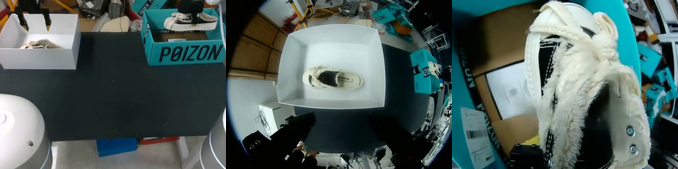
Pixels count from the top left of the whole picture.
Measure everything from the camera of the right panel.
1. quick q: the white label sheet at x=511, y=93 under 100 millimeters from the cam?
no
2. Say whether point x=535, y=46 is located less than 50 millimeters from the camera that shot this.
no
3. Out of point x=487, y=157 and point x=491, y=123, which is closer in?
point x=487, y=157
4. What depth does the camera see point x=502, y=13 at? Report lengths in mm. Roughly is fine.
~185 millimeters
5. Find the depth of point x=470, y=88. Report lengths in mm. Roughly is fine.
~160 millimeters
6. What is the depth value of point x=455, y=102? Report lengths in mm. Roughly is fine.
~104 millimeters
7. Along the viewing direction, how far away is point x=494, y=19? Report lengths in mm. Roughly is fine.
~181 millimeters
